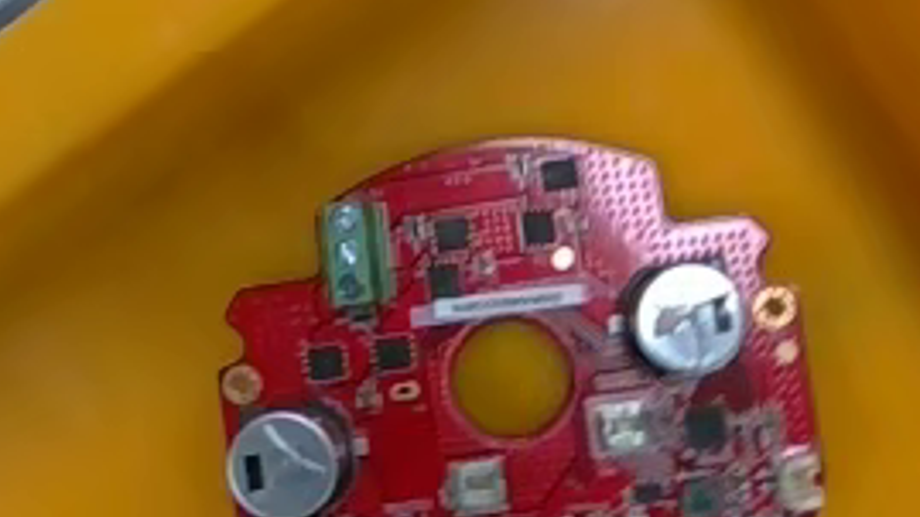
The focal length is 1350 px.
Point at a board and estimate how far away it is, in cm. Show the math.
Location: (514, 422)
Edge pixels: (227, 483), (807, 389)
Apparent size = sqrt((807 - 227)^2 + (483 - 389)^2) = 588 px
Actual size ≈ 9.0 cm
Distance = focal length * actual size / apparent size = 1350 * 9.0 / 588 = 20.7 cm
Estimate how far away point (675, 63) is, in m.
0.212
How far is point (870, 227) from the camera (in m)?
0.213
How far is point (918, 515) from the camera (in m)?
0.219
